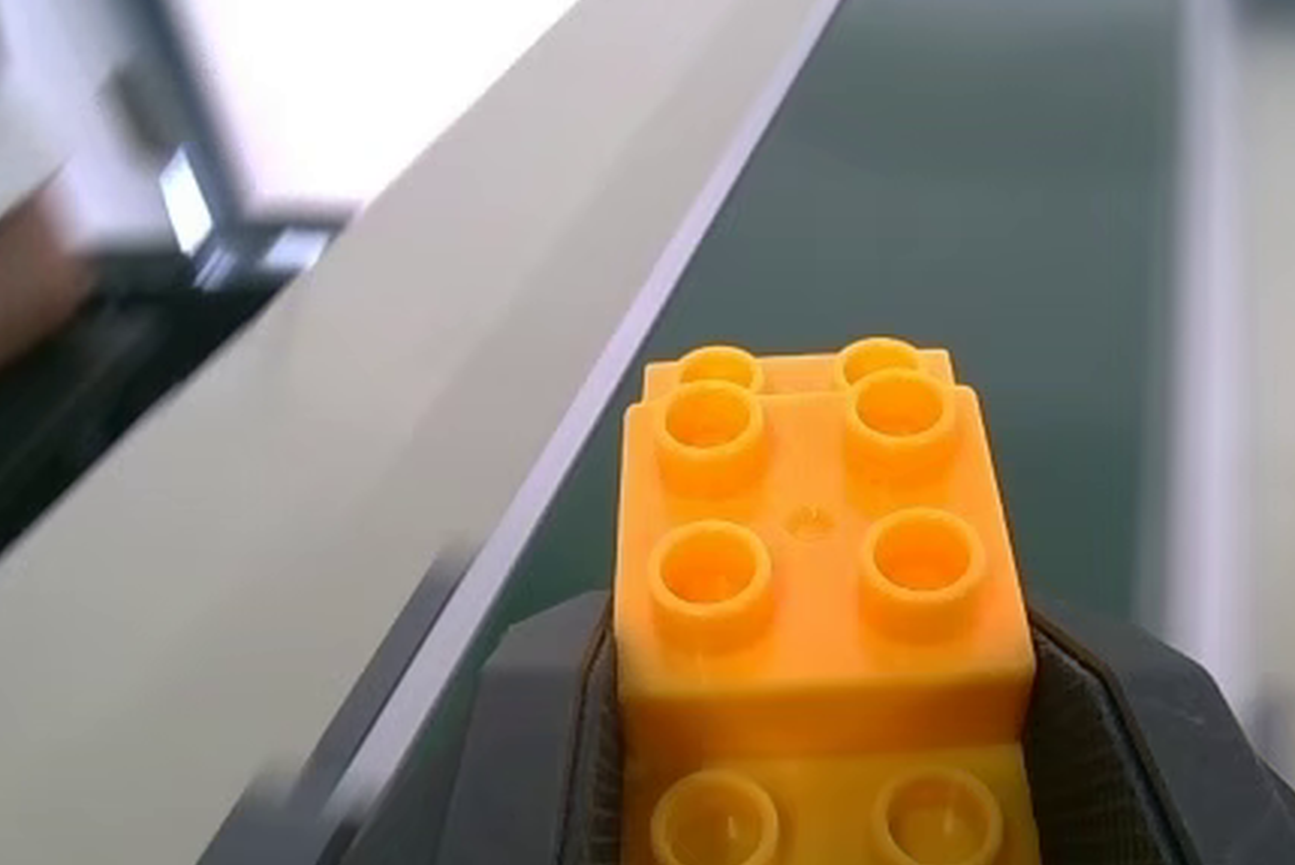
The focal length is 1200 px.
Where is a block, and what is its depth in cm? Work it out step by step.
Position in the image: (826, 664)
Endpoints: (620, 673), (1032, 666)
Apparent size = √((1032 - 620)² + (673 - 666)²) = 412 px
True size ≈ 2.9 cm
Depth = focal length × true size / apparent size = 1200 × 2.9 / 412 = 8.4 cm
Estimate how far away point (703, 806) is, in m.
0.086
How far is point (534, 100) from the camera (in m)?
0.467
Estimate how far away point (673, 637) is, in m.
0.087
